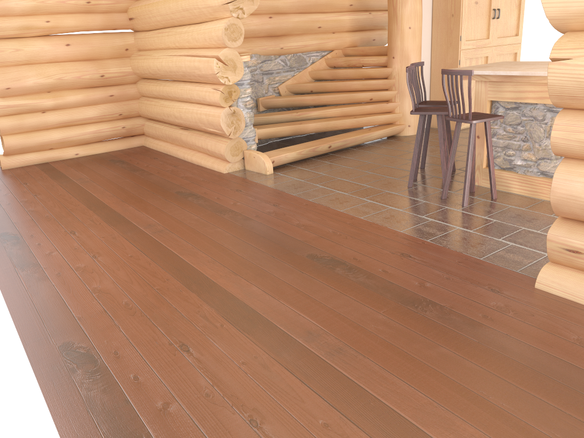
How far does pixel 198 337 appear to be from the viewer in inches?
123

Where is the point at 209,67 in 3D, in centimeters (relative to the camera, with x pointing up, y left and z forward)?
(196, 107, 652)

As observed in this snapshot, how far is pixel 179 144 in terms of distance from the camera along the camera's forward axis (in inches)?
319

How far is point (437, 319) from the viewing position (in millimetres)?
3150

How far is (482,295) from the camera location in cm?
338

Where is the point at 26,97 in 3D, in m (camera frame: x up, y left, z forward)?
(1.92, 4.22, 8.03)

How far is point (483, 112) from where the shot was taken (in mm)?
5413

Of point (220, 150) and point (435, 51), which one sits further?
point (435, 51)

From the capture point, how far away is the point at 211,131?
7.06 meters

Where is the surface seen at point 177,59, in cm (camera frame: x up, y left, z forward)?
(228, 164, 722)

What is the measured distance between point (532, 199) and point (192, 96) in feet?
15.3

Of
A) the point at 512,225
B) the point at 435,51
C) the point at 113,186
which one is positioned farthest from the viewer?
the point at 435,51

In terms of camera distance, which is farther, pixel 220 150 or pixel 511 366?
pixel 220 150

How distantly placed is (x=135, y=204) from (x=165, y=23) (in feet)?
10.8

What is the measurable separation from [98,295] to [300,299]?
1513mm

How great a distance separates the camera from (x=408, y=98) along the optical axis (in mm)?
8443

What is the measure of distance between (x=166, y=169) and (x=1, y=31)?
331cm

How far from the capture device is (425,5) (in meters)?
8.41

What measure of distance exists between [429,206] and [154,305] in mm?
2934

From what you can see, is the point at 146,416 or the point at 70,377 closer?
the point at 146,416

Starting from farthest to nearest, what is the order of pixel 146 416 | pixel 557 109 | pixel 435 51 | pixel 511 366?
pixel 435 51
pixel 557 109
pixel 511 366
pixel 146 416

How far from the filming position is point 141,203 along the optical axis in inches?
232

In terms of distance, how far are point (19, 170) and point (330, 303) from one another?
21.5 ft
